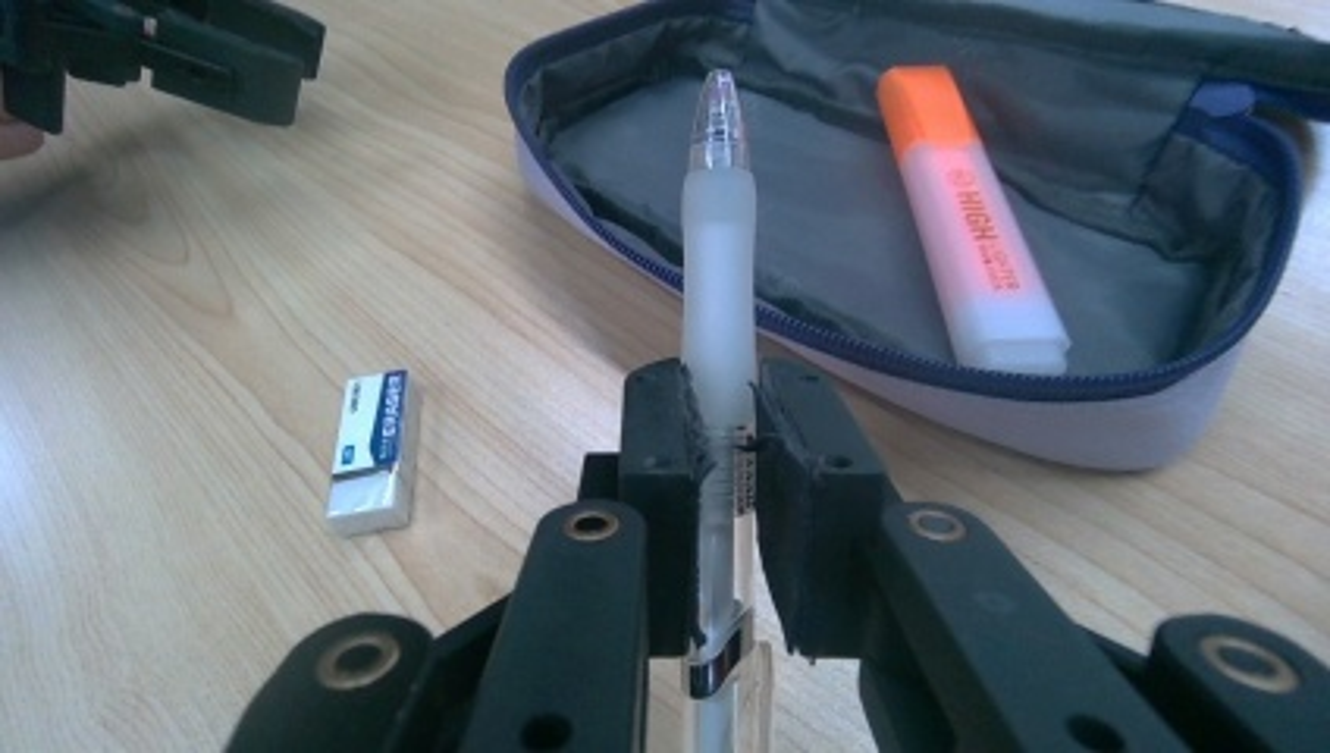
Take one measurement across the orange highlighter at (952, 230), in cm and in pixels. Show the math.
Actual span ~ 2.4 cm
Opposite edges: (923, 242), (1007, 209)
Apparent span = sqrt((1007 - 923)**2 + (242 - 209)**2) = 90 px
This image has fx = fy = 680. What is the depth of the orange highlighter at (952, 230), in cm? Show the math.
Depth = focal length * actual span / apparent span = 680 * 2.4 / 90 = 18.1 cm
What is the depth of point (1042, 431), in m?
0.149
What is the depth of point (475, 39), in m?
0.326
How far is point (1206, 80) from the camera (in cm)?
18.6
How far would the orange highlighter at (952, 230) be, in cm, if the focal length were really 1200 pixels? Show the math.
Depth = focal length * actual span / apparent span = 1200 * 2.4 / 90 = 32.0 cm
